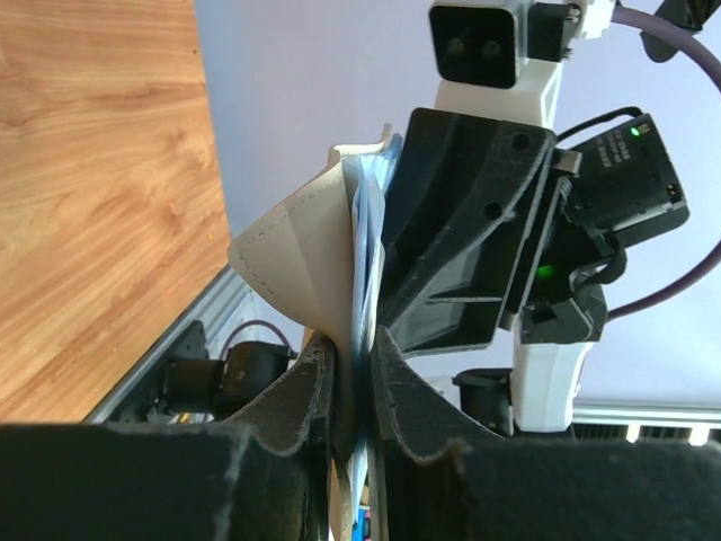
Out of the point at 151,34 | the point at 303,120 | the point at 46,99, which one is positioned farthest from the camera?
the point at 303,120

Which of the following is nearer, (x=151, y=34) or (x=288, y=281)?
(x=288, y=281)

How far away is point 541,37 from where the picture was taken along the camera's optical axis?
8.36 inches

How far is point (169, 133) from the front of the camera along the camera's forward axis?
57.6cm

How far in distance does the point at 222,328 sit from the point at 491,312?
1.887 feet

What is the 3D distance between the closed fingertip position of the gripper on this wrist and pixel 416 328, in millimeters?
54

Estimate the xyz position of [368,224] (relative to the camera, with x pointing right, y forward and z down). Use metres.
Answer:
(0.002, 0.128, -0.012)

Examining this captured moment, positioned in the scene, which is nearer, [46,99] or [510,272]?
[510,272]

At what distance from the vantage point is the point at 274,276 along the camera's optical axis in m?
0.130

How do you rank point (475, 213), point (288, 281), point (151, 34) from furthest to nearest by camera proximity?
point (151, 34) → point (475, 213) → point (288, 281)

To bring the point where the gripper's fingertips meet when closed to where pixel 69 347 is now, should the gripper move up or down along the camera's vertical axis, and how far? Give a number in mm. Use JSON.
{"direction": "down", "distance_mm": 47}

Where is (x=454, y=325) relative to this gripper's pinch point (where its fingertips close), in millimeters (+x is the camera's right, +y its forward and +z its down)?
(45, 73, 6)

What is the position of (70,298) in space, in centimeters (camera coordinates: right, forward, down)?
(-24.6, 40.9, 2.3)

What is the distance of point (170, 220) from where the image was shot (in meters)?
0.576

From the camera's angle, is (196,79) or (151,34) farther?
(196,79)

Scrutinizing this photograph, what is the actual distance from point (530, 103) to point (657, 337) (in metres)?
0.724

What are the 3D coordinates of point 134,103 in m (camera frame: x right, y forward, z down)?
(-0.234, 0.501, -0.173)

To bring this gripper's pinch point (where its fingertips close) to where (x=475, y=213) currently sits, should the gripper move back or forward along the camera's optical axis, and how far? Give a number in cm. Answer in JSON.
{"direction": "forward", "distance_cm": 5.2}

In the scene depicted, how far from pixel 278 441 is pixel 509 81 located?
8.13 inches

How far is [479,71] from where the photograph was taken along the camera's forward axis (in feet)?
0.744

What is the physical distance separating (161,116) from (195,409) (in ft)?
1.102

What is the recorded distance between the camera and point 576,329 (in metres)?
0.330

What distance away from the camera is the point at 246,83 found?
0.707 metres

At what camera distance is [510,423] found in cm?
52.4

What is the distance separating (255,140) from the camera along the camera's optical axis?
29.10 inches

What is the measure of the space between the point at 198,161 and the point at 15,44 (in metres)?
0.299

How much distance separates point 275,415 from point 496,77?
0.652ft
